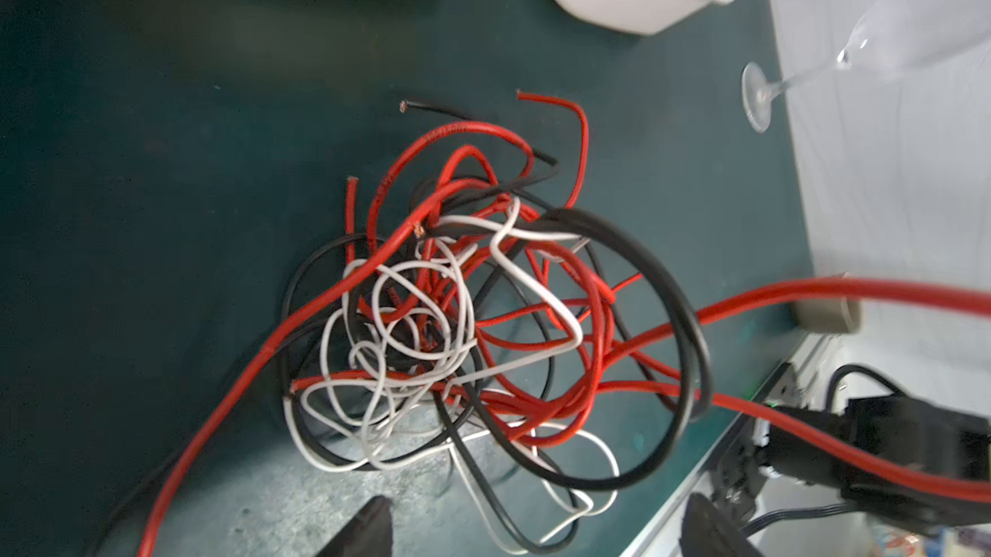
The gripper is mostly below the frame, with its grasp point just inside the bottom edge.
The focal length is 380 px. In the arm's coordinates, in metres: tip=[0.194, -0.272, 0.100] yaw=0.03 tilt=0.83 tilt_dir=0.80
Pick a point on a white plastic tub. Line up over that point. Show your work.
White plastic tub: at (634, 5)
Going straight down, the gripper lands at: (400, 443)
Offset right in the image ≈ 0.124 m
Offset up in the image ≈ 0.229 m
Image right, in the arm's axes = (cos(yaw), sin(yaw)) = (cos(0.03), sin(0.03)) = (1.000, 0.030)
Image up, in the arm's axes = (-sin(yaw), cos(yaw)) = (-0.030, 1.000)
Move = offset right * image right + offset up * image up = 0.124 * (1.000, 0.030) + 0.229 * (-0.030, 1.000) = (0.117, 0.233) m
New position = tip + move = (0.194, -0.272) + (0.117, 0.233) = (0.311, -0.039) m
Length of the move = sqrt(0.117^2 + 0.233^2) = 0.261 m
Lined up to begin with (within 0.02 m)? 0.261 >= 0.02, so no
